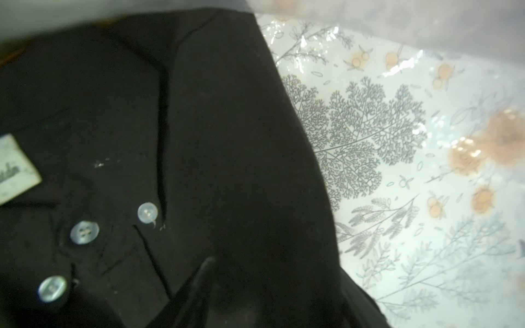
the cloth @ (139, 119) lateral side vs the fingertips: Left.
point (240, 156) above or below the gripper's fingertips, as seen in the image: Above.
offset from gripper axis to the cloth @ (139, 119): Left 7.8 cm, up 6.1 cm.
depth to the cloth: 11.2 cm.
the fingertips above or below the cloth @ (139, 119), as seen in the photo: Below.
